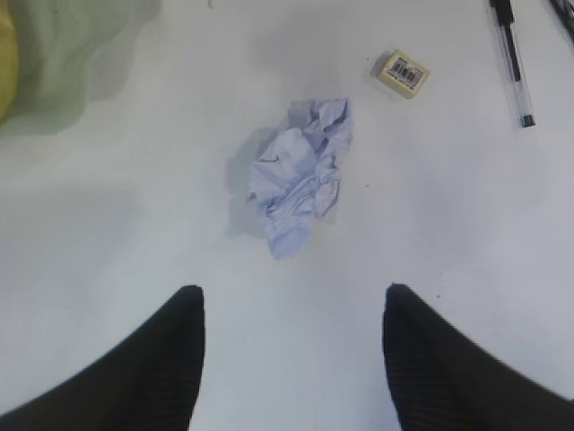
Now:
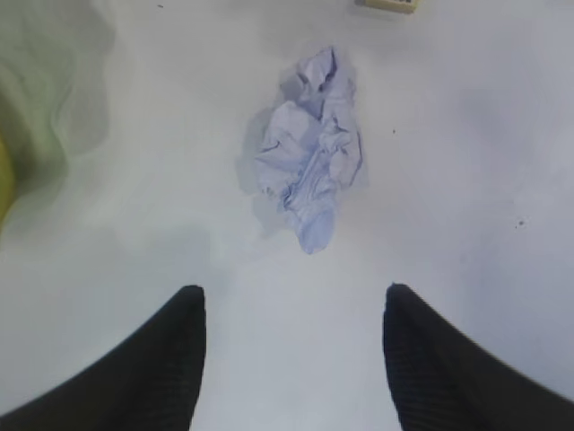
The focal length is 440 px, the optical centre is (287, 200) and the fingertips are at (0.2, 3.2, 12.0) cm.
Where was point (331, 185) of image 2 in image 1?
[312, 209]
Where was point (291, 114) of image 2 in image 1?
[296, 139]
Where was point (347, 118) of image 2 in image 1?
[342, 160]
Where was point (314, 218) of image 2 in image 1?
[288, 231]
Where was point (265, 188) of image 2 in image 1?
[250, 192]
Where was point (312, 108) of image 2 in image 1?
[313, 142]
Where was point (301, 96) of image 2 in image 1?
[307, 129]
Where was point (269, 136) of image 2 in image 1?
[271, 150]
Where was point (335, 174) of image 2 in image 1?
[318, 201]
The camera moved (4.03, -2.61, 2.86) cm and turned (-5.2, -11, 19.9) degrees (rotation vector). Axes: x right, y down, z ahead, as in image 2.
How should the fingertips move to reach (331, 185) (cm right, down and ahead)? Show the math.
Same point in image 1: (312, 209)
Lens distortion: small
Without the rotation = (312, 209) rotated by (5.2, 11, -19.9) degrees = (392, 145)
Parallax in x = 392 - 331 = 61 px
Pixels from centre = 392 - 287 = 105 px
Depth = (focal length × move right - pixels from centre × move ahead) / parallax = (440 × 4.03 - 105 × 2.86) / 61 = (1773.2 - 300.3) / 61 = 1472.9 / 61 = 24.1 cm
Right of the camera = (x - centre x) × depth / focal length = (331 - 287) × 24.1 / 440 = 2.4 cm
Down from the camera = (y - centre y) × depth / focal length = (185 - 200) × 24.1 / 440 = -0.8 cm
Offset = (right, down, depth) - fingertips = (2.4, -0.8, 24.1) - (0.2, 3.2, 12.0) = (2.2, -4.0, 12.1) cm
Between the fingers? no
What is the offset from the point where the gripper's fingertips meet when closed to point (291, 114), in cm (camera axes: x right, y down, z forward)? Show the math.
Same point in image 1: (296, 139)
Lens distortion: small
Without the rotation = (296, 139) rotated by (5.2, 11, -19.9) degrees = (352, 83)
Parallax in x = 352 - 291 = 61 px
Pixels from centre = 352 - 287 = 65 px
Depth = (focal length × move right - pixels from centre × move ahead) / parallax = (440 × 4.03 - 65 × 2.86) / 61 = (1773.2 - 185.9) / 61 = 1587.3 / 61 = 26.0 cm
Right of the camera = (x - centre x) × depth / focal length = (291 - 287) × 26.0 / 440 = 0.2 cm
Down from the camera = (y - centre y) × depth / focal length = (114 - 200) × 26.0 / 440 = -5.1 cm
Offset = (right, down, depth) - fingertips = (0.2, -5.1, 26.0) - (0.2, 3.2, 12.0) = (0.0, -8.3, 14.0) cm
Between the fingers? no
